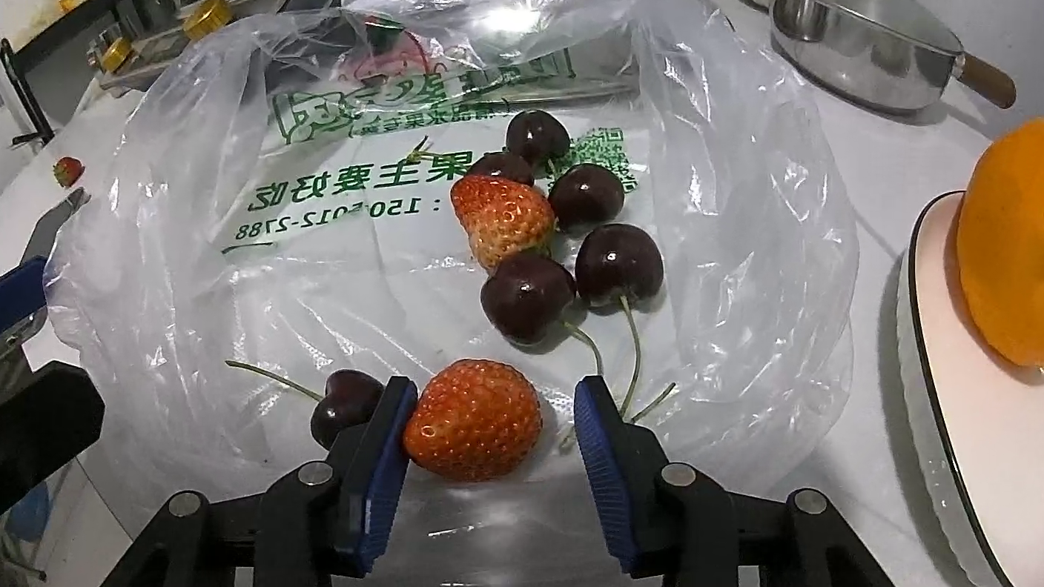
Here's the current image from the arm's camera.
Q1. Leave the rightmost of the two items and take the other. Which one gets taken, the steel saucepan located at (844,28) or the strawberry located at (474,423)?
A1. the strawberry

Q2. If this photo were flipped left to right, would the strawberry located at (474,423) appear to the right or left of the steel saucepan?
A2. right

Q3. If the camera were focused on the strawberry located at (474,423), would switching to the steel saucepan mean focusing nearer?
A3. no

